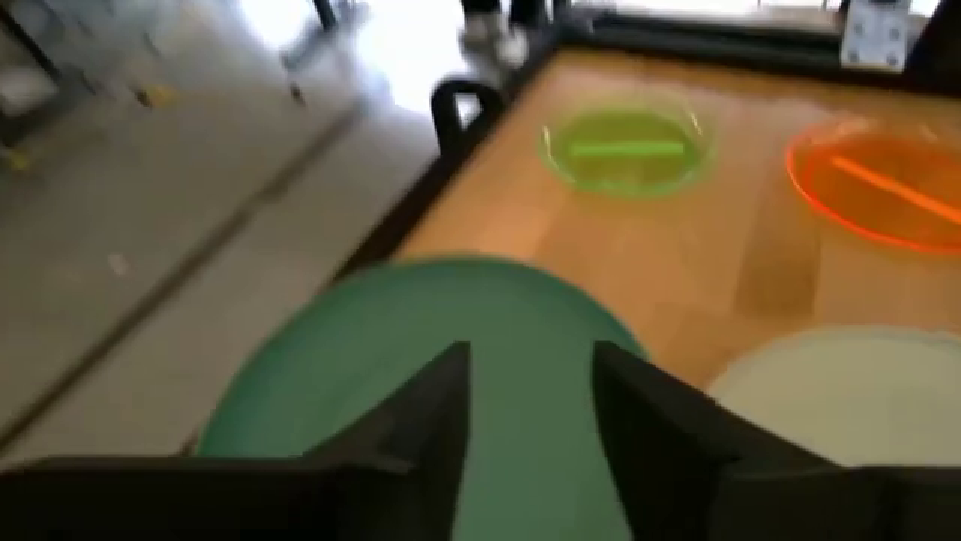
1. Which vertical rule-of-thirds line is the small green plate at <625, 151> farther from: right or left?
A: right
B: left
B
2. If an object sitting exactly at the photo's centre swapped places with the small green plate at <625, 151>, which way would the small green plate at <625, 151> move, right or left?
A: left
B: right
A
